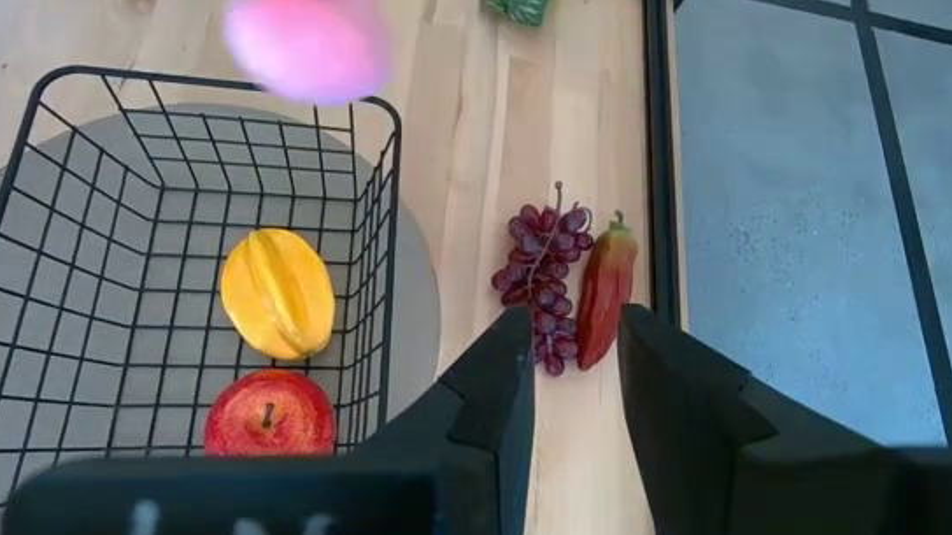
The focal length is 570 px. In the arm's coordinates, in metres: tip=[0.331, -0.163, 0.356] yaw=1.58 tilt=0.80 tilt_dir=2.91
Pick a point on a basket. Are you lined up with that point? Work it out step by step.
Basket: at (102, 351)
Where the gripper would land if lowered vertically: (413, 453)
Gap right in the picture ≈ -0.231 m
Gap up in the picture ≈ 0.064 m
Picture right, in the arm's axes = (cos(yaw), sin(yaw)) = (cos(1.58), sin(1.58)) = (-0.009, 1.000)
Picture up, in the arm's axes = (-sin(yaw), cos(yaw)) = (-1.000, -0.009)
Move = gap right · picture right + gap up · picture up = -0.231 · (-0.009, 1.000) + 0.064 · (-1.000, -0.009) = (-0.062, -0.232) m
Target = tip + move = (0.331, -0.163) + (-0.062, -0.232) = (0.269, -0.395) m
Length of the move = √((-0.062)² + (-0.232)²) = 0.240 m
Lined up (within 0.02 m)? 0.240 ≥ 0.02, so no
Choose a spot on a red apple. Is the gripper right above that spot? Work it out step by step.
Red apple: at (270, 420)
Where the gripper would land if lowered vertically: (413, 453)
Gap right in the picture ≈ -0.097 m
Gap up in the picture ≈ 0.014 m
Picture right, in the arm's axes = (cos(yaw), sin(yaw)) = (cos(1.58), sin(1.58)) = (-0.009, 1.000)
Picture up, in the arm's axes = (-sin(yaw), cos(yaw)) = (-1.000, -0.009)
Move = gap right · picture right + gap up · picture up = -0.097 · (-0.009, 1.000) + 0.014 · (-1.000, -0.009) = (-0.013, -0.097) m
Target = tip + move = (0.331, -0.163) + (-0.013, -0.097) = (0.318, -0.260) m
Length of the move = √((-0.013)² + (-0.097)²) = 0.098 m
Lined up (within 0.02 m)? 0.098 ≥ 0.02, so no
